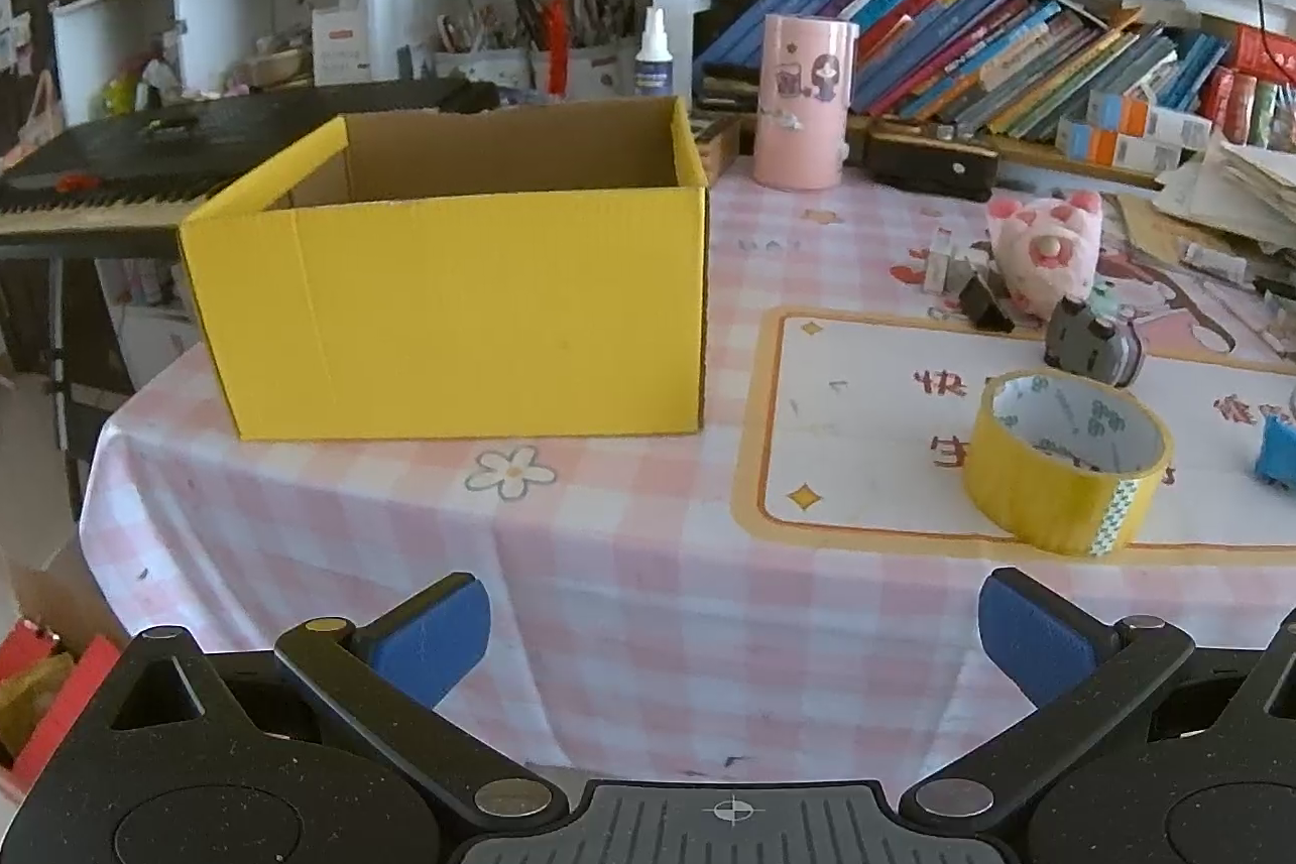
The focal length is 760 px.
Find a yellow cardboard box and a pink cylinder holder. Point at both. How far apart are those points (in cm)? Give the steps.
Yellow cardboard box: pixel (506, 271), depth ≈ 28.9 cm
Pink cylinder holder: pixel (809, 57), depth ≈ 61.1 cm
Difference across the image ≈ 29.0 cm
Depth difference = 61.1 - 28.9 = 32.2 cm
Distance = √(difference across the image² + depth difference²) = √(29.0² + 32.2²) = 43.3 cm
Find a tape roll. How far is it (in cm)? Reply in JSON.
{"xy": [1049, 481], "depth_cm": 27.8}
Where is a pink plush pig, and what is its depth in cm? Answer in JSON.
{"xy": [1044, 244], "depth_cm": 44.3}
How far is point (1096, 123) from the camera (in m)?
0.74
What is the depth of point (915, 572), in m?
0.28
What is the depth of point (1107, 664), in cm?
8.1
